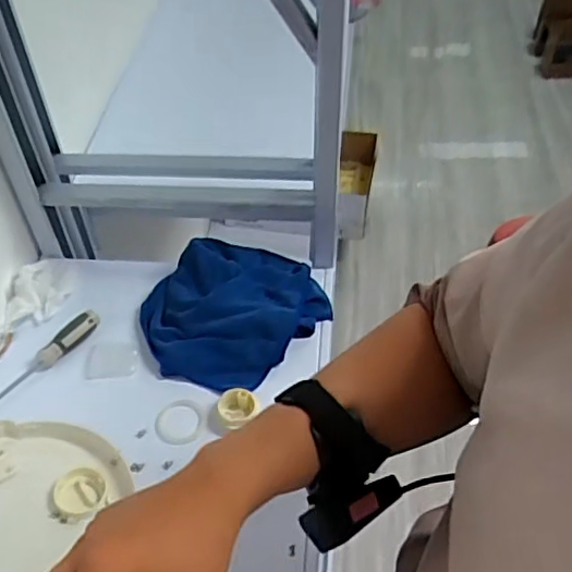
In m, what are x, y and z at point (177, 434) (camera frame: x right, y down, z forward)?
(-0.120, 0.163, 0.696)

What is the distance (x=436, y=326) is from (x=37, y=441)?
0.430m

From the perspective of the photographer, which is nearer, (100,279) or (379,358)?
(379,358)

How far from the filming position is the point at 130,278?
87.2 centimetres

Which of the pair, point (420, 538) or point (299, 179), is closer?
point (420, 538)

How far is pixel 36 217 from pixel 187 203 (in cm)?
20.8

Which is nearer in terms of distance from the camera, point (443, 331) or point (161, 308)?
point (443, 331)

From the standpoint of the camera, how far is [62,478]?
62.0cm

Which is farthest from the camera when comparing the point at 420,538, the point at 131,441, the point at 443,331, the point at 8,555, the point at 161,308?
the point at 161,308

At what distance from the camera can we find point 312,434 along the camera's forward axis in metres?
0.422

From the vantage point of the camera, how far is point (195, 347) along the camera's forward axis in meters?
0.753

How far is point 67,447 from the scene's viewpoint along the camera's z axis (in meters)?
0.654

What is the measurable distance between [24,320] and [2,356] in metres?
0.054

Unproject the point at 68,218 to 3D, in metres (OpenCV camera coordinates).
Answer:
(-0.302, -0.093, 0.880)

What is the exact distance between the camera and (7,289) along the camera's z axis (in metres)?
0.816

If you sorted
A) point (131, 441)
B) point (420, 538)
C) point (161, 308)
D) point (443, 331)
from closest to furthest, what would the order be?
point (443, 331), point (420, 538), point (131, 441), point (161, 308)

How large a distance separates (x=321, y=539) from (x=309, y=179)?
0.519 metres

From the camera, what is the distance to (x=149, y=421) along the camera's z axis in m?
0.707

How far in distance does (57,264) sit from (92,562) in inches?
23.48

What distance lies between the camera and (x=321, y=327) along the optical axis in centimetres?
80.7

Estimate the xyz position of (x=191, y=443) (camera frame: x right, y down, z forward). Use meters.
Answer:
(-0.103, 0.171, 0.687)

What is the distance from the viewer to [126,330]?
0.801 metres

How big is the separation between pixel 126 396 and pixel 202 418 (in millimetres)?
99
